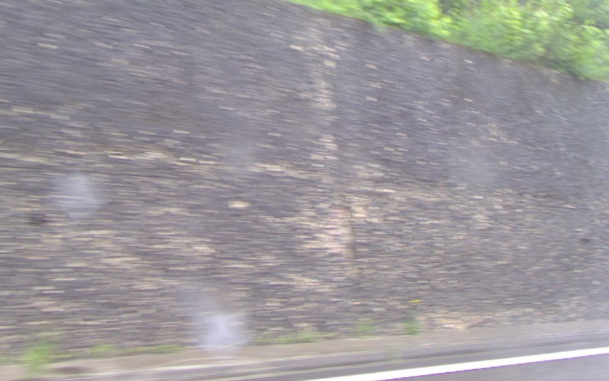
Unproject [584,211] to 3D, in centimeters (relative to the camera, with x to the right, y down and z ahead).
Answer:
(556, 44, 1334)

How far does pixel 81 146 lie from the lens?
23.9ft

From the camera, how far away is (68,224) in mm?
6887

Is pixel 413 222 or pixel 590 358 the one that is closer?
pixel 590 358

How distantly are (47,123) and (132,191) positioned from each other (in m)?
1.28

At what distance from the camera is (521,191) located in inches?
488

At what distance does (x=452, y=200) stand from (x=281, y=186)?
3.52 meters

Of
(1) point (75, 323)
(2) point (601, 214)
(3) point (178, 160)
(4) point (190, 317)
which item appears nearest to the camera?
(1) point (75, 323)

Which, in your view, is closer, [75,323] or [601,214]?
[75,323]

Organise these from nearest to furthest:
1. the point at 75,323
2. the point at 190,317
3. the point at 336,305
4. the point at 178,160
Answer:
the point at 75,323 → the point at 190,317 → the point at 178,160 → the point at 336,305

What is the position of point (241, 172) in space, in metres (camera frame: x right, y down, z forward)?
(-0.88, -0.24, 8.60)

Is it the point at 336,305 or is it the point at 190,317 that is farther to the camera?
the point at 336,305

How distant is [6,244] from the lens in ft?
20.9

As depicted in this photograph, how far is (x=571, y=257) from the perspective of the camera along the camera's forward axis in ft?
41.6

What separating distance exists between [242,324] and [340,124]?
375 cm

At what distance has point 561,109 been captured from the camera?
14.2 meters

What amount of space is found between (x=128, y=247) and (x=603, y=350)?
20.4 feet

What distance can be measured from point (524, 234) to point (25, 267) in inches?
356

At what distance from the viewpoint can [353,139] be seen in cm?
1007

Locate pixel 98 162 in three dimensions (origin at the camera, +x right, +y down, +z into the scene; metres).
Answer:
(-2.54, -0.34, 7.40)

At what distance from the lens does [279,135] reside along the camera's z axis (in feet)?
30.6

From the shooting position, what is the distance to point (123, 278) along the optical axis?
7041 millimetres

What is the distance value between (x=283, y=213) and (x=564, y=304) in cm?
629
